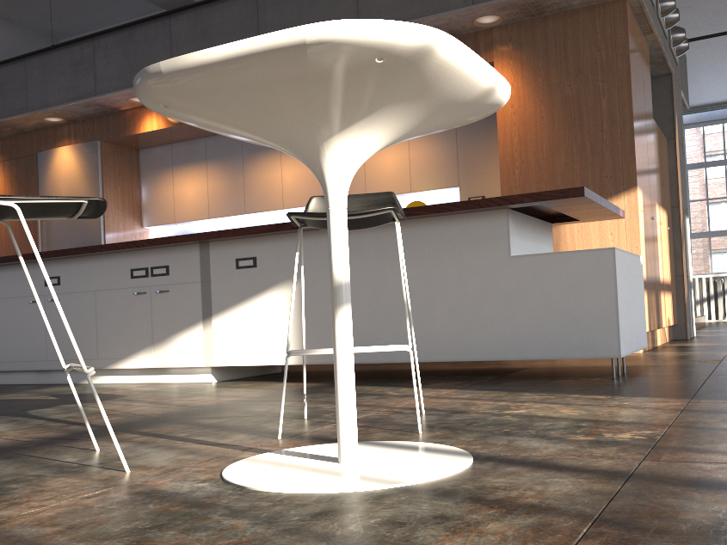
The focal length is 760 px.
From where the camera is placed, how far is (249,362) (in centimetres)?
480

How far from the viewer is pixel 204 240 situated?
4.85 meters

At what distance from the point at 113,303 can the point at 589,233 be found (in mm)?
3565

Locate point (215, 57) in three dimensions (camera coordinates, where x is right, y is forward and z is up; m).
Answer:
(-0.31, 1.62, 0.45)

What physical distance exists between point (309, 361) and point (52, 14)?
6.31 m

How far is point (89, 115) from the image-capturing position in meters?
8.43

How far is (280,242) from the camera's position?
4.71 m

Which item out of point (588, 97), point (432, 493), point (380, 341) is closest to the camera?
point (432, 493)

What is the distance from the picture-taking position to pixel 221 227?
339 inches

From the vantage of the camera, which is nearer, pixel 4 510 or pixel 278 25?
pixel 4 510

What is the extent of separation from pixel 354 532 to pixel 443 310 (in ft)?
9.64

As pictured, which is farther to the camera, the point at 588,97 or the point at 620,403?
the point at 588,97

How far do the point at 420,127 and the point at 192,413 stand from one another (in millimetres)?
1829

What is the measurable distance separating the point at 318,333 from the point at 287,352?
2074mm

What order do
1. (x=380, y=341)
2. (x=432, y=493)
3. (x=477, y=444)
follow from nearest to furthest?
1. (x=432, y=493)
2. (x=477, y=444)
3. (x=380, y=341)

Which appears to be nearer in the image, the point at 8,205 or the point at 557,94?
the point at 8,205

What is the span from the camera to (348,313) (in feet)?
6.27

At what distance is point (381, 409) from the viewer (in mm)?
3014

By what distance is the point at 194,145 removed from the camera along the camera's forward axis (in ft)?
27.9

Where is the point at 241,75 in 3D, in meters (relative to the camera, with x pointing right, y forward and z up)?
(-0.26, 1.64, 0.42)

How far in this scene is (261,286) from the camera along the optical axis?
4.77 meters

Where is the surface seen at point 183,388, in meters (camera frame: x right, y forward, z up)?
(-1.09, 4.65, -0.70)

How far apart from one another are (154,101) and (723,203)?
13987mm
